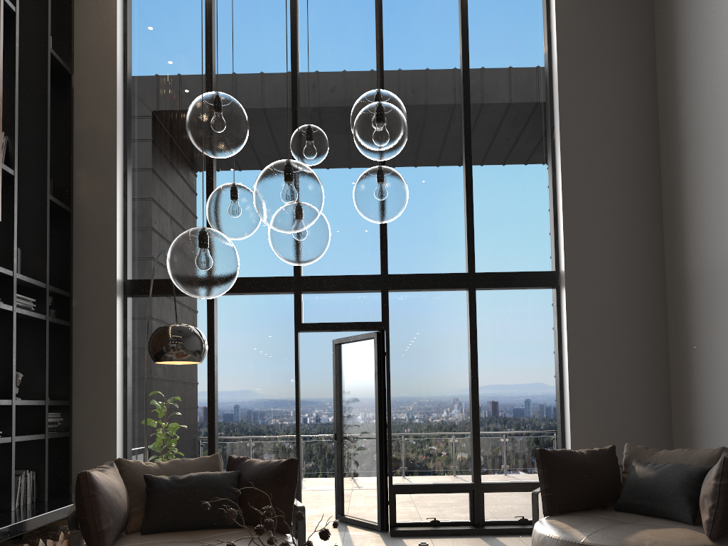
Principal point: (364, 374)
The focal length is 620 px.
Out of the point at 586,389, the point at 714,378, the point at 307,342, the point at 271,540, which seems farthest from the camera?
the point at 307,342

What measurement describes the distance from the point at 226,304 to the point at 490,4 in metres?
4.07

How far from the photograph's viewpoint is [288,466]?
4.21 meters

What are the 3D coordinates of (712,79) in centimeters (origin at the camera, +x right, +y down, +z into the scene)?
(284, -240, 507)

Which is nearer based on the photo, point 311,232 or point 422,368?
point 311,232

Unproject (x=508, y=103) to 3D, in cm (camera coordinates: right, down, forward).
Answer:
(146, -274, 630)

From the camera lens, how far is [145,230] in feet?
20.5

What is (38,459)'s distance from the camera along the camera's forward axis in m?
5.39

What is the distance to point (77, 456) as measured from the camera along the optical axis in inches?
231

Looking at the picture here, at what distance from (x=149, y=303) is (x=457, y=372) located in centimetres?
295

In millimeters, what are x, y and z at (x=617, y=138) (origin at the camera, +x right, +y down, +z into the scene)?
(2441, -2273, 5993)

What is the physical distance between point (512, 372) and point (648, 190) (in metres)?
2.15

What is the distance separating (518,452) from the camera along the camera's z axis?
241 inches

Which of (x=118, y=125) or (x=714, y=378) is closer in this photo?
(x=714, y=378)

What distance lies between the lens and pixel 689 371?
5.51 metres

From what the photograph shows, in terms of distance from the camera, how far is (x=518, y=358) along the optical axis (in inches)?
243

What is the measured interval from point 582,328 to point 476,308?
102 centimetres

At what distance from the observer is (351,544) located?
18.3 feet

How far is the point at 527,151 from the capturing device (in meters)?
6.27

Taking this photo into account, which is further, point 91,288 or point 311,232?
point 91,288

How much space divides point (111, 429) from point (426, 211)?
372 centimetres

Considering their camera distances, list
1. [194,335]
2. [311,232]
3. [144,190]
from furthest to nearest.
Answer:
1. [144,190]
2. [194,335]
3. [311,232]

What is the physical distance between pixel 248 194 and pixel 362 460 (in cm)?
417
